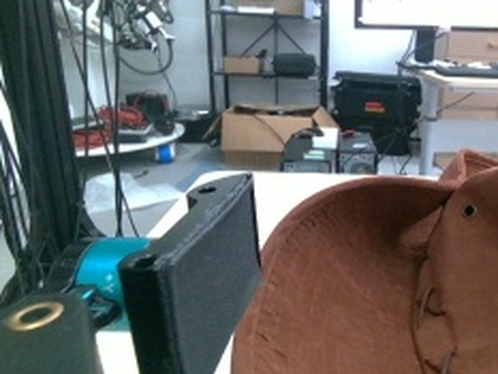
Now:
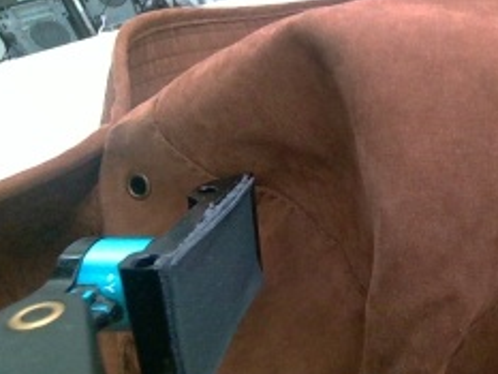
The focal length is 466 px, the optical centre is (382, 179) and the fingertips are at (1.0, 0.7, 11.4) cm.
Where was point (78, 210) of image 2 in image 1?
[415, 224]
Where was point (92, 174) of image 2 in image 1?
[443, 201]
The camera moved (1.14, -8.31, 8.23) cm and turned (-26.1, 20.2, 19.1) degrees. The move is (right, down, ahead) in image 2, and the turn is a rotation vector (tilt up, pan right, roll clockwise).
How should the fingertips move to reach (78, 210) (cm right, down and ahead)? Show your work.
In image 1: (415, 224)
Lens distortion: small
With the camera's turn undone = (415, 224) rotated by (26.1, -20.2, -19.1) degrees = (220, 18)
Disparity in y = 18 - 210 = -192 px
Pixels from centre = 18 - 179 = -161 px
Depth = (focal length × move down - pixels from centre × move ahead) / disparity = (466 × (-8.31) - (-161) × 8.23) / (-192) = (-3872.46 - (-1325.03)) / (-192) = -2547.43 / (-192) = 13.3 cm
Right of the camera = (x - centre x) × depth / focal length = (78 - 382) × 13.3 / 466 = -8.7 cm
Down from the camera = (y - centre y) × depth / focal length = (210 - 179) × 13.3 / 466 = 0.9 cm
From the fingertips = (right, down, depth) - fingertips = (-8.7, 0.9, 13.3) - (1.0, 0.7, 11.4) = (-9.7, 0.2, 1.9) cm
Is that point where the fingertips would close? no
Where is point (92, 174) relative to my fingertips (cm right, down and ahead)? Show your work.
In image 1: (443, 201)
Lens distortion: small
With the camera's turn undone = (443, 201) rotated by (26.1, -20.2, -19.1) degrees = (240, -17)
Disparity in y = -17 - 174 = -191 px
Pixels from centre = -17 - 179 = -196 px
Depth = (focal length × move down - pixels from centre × move ahead) / disparity = (466 × (-8.31) - (-196) × 8.23) / (-191) = (-3872.46 - (-1613.08)) / (-191) = -2259.38 / (-191) = 11.8 cm
Right of the camera = (x - centre x) × depth / focal length = (92 - 382) × 11.8 / 466 = -7.3 cm
Down from the camera = (y - centre y) × depth / focal length = (174 - 179) × 11.8 / 466 = -0.1 cm
From the fingertips = (right, down, depth) - fingertips = (-7.3, -0.1, 11.8) - (1.0, 0.7, 11.4) = (-8.3, -0.8, 0.4) cm
Is that point where the fingertips would close? no
